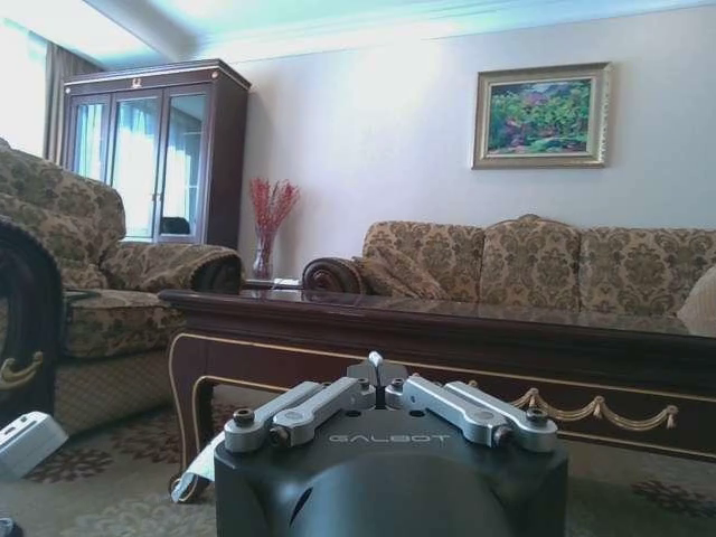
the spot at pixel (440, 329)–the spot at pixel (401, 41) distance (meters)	2.89
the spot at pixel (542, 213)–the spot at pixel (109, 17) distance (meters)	3.36
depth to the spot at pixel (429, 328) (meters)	0.85
